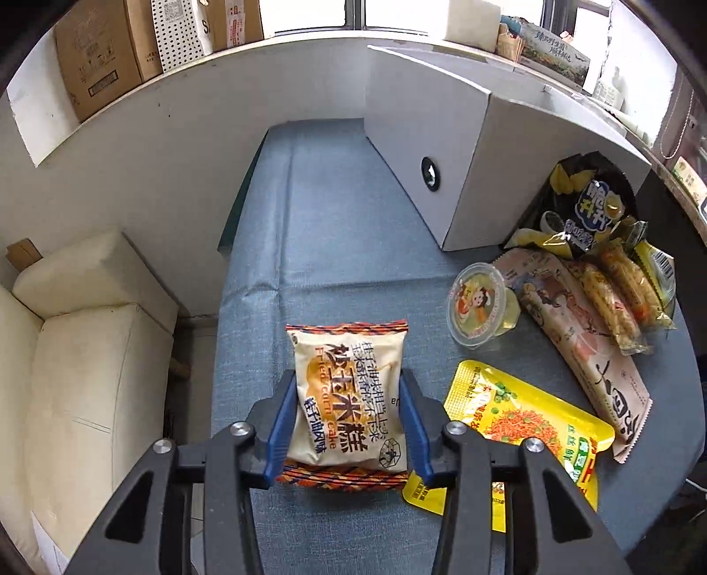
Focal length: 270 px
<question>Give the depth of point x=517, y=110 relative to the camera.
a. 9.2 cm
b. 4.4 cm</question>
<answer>a. 9.2 cm</answer>
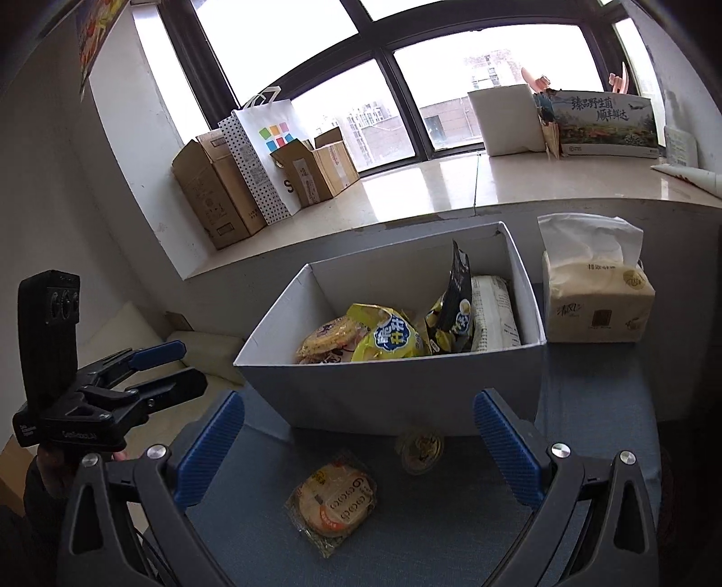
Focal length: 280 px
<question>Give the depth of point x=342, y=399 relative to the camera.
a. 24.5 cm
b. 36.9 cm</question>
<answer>a. 24.5 cm</answer>
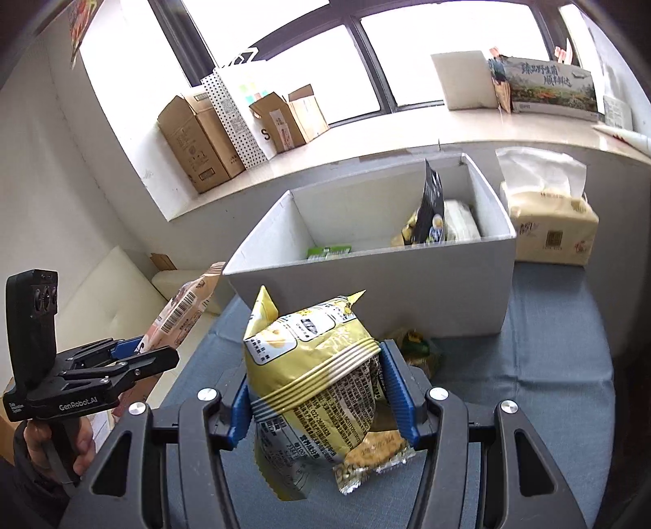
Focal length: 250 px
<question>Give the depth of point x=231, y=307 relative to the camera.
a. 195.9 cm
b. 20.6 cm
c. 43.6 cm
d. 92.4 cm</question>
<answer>c. 43.6 cm</answer>
